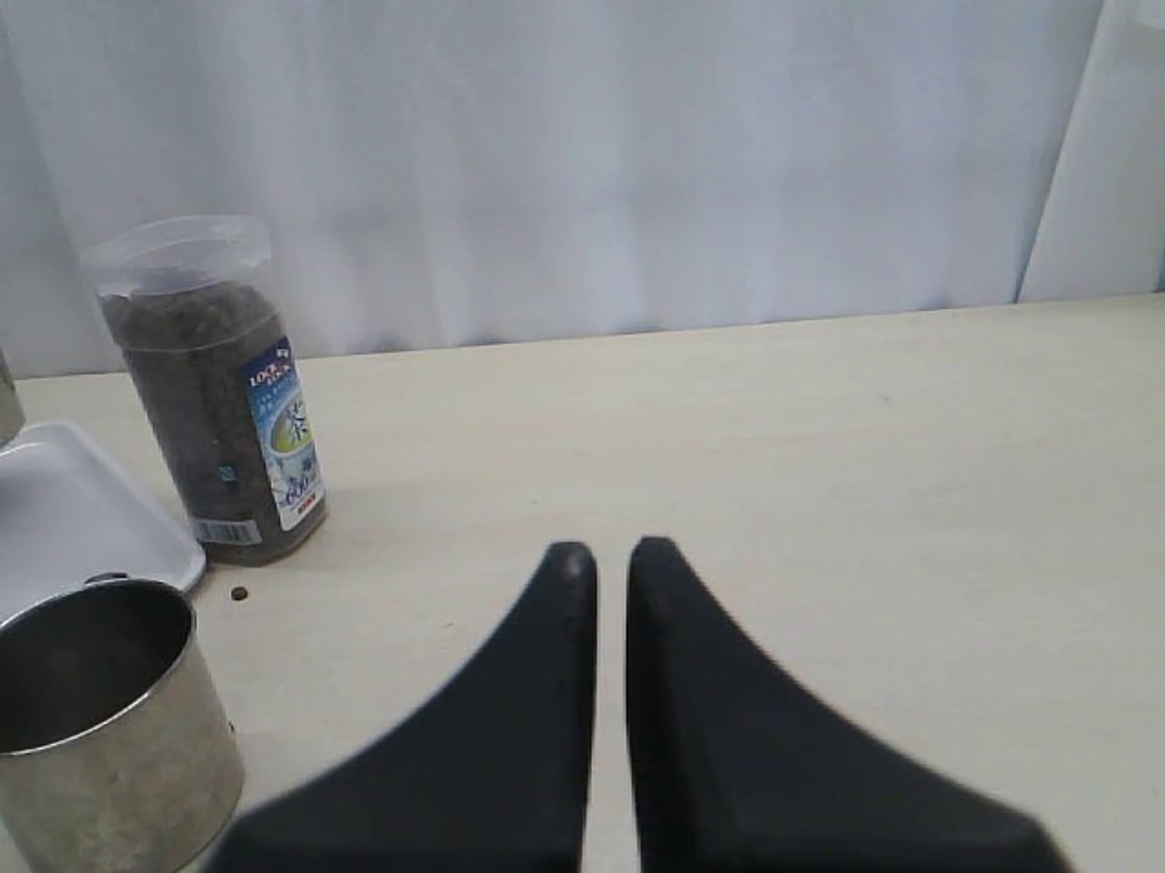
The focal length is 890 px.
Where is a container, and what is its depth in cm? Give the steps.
Position in the image: (215, 391)
Endpoints: (166, 220), (274, 560)
Apparent size = sqrt((274 - 166)^2 + (560 - 220)^2) = 357 px
Actual size ≈ 18.3 cm
Distance from the camera = focal length * actual size / apparent size = 890 * 18.3 / 357 = 45.6 cm
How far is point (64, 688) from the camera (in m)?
0.341
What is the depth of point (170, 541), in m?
0.495
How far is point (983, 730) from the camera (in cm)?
35.0
